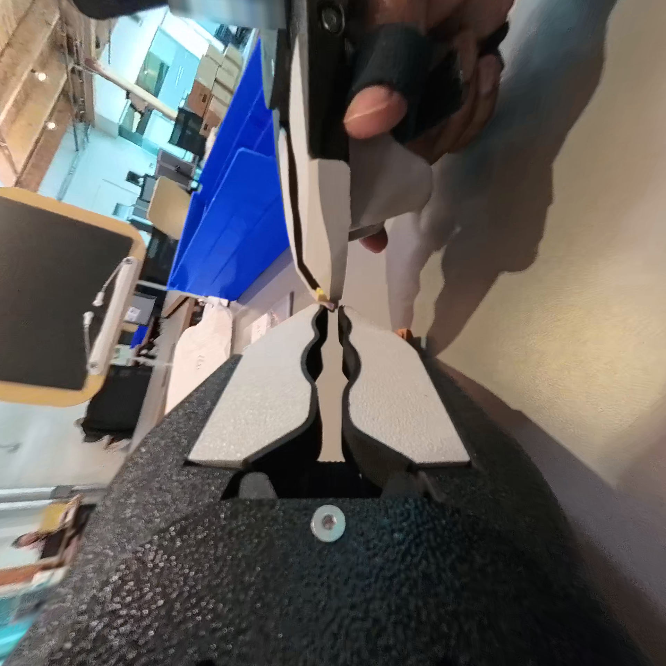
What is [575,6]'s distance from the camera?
5.70 inches

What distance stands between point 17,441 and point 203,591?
278.72 inches

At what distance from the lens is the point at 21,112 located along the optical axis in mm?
4525

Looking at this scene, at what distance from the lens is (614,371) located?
3.94 inches

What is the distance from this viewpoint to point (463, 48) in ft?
0.396

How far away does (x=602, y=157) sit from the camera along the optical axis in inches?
4.70

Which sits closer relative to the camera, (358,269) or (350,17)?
(350,17)

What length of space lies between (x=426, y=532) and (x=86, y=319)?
2.029ft

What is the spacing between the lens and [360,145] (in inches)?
4.32

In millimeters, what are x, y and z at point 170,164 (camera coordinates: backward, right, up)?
(-2554, -1488, 1539)

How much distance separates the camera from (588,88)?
13.0 centimetres

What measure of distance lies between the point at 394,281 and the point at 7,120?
7145 mm

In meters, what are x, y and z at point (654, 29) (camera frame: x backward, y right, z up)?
(-0.116, 0.134, 0.126)

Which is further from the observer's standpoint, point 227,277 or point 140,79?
point 140,79

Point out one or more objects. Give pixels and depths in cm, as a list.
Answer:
- plate (319, 293): 13.3 cm

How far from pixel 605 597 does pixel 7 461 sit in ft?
23.682

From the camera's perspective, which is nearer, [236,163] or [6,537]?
[236,163]

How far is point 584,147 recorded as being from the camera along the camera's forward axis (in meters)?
0.126
